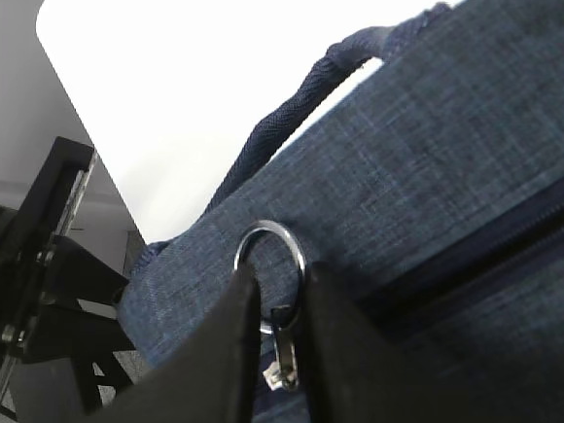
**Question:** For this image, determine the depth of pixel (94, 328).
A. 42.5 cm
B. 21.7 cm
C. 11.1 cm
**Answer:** B.

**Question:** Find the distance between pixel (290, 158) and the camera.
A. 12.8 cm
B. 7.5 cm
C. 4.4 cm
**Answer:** A.

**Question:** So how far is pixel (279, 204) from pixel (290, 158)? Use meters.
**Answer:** 0.013 m

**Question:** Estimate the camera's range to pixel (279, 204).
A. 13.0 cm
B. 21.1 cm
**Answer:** A.

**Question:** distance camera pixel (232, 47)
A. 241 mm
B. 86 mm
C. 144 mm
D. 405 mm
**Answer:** D.

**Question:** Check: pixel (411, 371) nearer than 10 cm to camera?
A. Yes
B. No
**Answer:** A.

